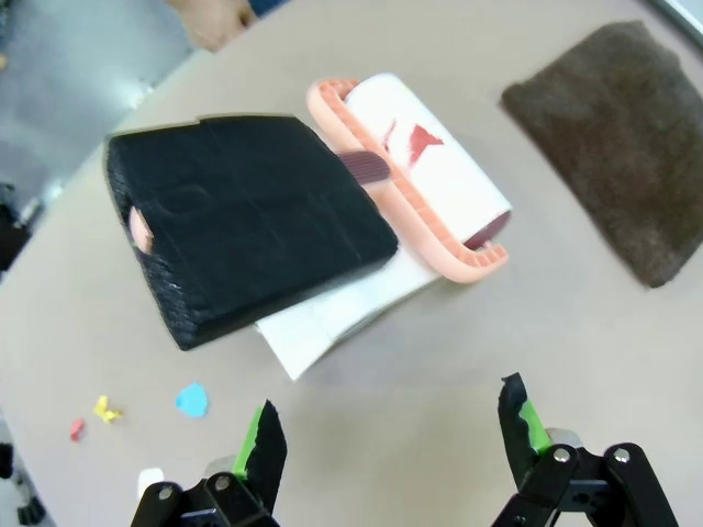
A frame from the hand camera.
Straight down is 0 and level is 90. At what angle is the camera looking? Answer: 13 degrees
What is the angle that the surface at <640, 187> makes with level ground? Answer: 3 degrees
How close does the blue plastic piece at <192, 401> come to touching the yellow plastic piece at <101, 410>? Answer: 6 cm
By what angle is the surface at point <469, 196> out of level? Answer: 11 degrees
